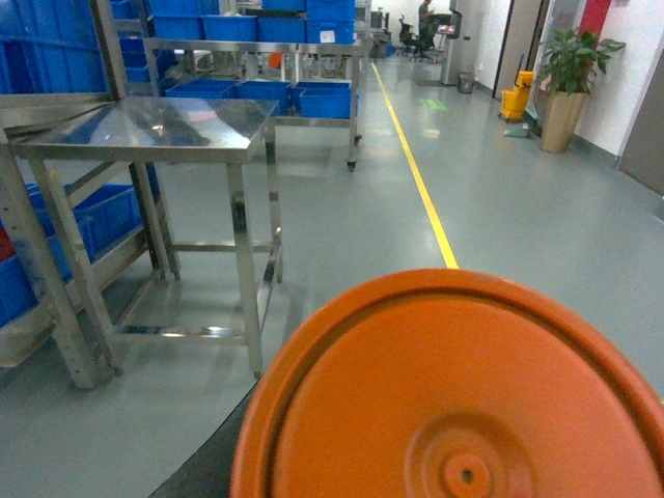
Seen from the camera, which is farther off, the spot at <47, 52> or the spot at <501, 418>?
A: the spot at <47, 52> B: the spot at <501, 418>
A
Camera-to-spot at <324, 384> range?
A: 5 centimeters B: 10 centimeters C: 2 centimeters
B
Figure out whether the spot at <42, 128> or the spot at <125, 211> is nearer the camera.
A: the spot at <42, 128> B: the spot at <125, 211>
A
